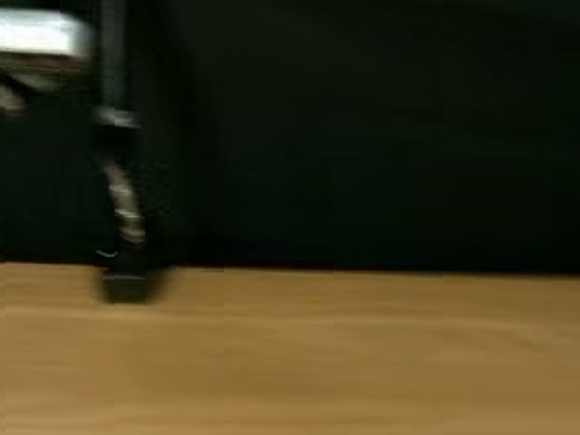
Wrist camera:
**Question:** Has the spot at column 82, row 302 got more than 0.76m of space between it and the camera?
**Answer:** No.

